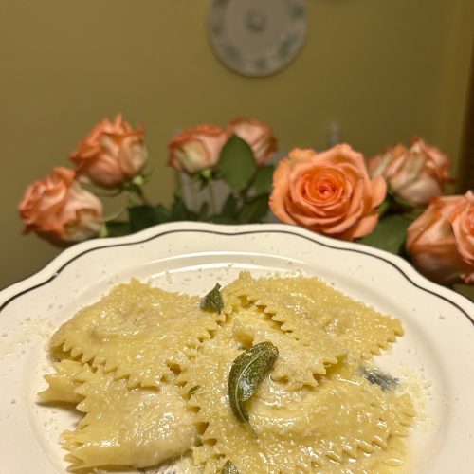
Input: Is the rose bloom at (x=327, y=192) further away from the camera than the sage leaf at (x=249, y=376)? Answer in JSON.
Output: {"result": true}
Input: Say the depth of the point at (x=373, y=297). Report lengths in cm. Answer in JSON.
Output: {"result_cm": 51.4}
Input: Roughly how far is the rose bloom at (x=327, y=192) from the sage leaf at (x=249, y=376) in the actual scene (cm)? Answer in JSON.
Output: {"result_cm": 15.2}
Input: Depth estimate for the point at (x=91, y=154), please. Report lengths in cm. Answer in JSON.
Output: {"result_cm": 55.6}
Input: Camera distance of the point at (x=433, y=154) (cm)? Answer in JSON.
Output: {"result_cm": 56.1}
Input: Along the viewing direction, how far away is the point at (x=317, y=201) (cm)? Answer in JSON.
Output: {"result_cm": 54.3}
